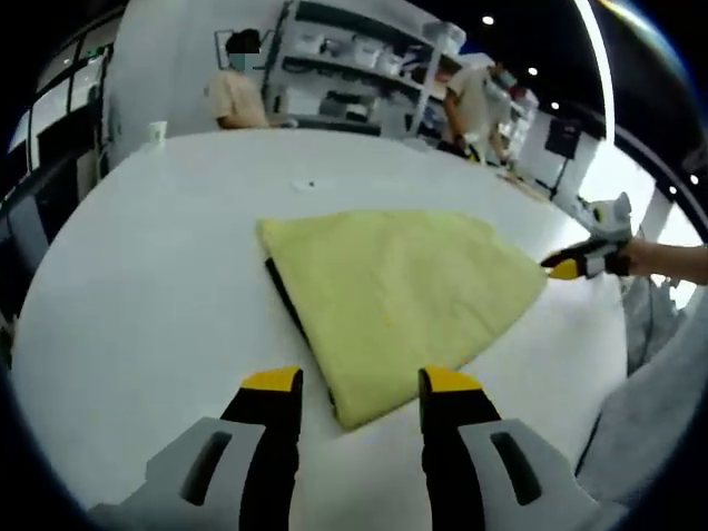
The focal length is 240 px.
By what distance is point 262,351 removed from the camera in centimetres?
14.9

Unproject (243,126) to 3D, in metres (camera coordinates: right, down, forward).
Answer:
(-0.648, -0.806, 1.093)

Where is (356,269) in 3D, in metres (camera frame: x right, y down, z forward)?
(0.003, 0.004, 0.229)

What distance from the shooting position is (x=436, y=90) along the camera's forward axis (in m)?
2.06

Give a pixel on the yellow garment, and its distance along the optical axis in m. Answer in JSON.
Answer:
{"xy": [387, 287], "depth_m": 0.220}

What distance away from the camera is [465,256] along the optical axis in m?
0.30

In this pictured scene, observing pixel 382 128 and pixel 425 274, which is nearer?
pixel 425 274

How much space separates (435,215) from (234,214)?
30.9cm

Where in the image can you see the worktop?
(143, 300)

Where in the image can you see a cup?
[158, 133]

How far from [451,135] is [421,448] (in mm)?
1750

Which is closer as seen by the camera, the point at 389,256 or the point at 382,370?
the point at 382,370

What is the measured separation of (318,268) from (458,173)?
2.629ft

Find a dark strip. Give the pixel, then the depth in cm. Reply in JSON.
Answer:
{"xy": [282, 288], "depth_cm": 19.3}

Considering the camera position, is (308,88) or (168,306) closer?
(168,306)

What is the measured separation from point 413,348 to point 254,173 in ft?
1.28

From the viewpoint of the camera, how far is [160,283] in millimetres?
165

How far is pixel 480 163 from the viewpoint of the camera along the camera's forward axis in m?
1.35

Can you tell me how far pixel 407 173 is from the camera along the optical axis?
0.58 m

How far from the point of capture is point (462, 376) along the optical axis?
0.289ft

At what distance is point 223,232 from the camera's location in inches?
9.41
